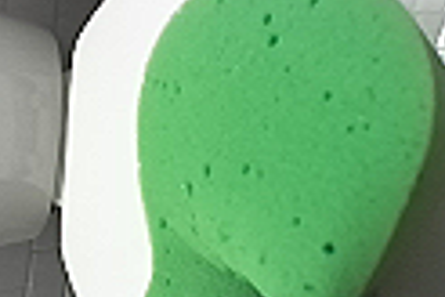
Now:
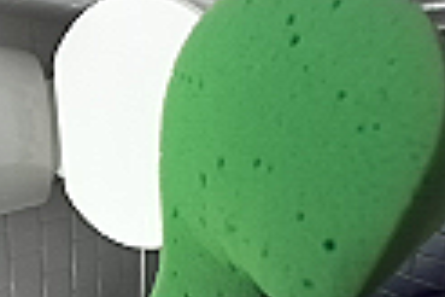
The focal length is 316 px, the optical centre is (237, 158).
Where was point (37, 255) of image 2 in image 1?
[21, 291]
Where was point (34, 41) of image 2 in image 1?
[57, 16]
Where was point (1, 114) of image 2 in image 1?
out of view
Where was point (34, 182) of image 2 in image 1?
[22, 215]
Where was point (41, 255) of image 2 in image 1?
[26, 291]
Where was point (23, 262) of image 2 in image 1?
out of view
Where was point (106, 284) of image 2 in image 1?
out of view
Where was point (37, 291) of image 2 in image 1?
out of view
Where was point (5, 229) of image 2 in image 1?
out of view
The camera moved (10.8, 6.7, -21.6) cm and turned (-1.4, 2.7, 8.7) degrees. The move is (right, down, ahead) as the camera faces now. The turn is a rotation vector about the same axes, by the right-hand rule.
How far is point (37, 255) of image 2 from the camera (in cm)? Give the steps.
Match in image 1: (21, 291)
Lens distortion: small
Corrected for the turn = (21, 291) rotated by (1.4, -2.7, -8.7) degrees = (24, 319)
Parallax in y = 319 - 255 = 64 px
Pixels from centre = 319 - 158 = 161 px
Depth = (focal length · move down - pixels from centre · move ahead) / parallax = (316 · 6.7 - 161 · (-21.6)) / 64 = (2117.2 - (-3477.6)) / 64 = 5594.8 / 64 = 87.4 cm
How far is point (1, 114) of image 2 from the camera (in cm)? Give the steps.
Match in image 1: out of view, so can't triangulate
Estimated depth ≈ 59.1 cm
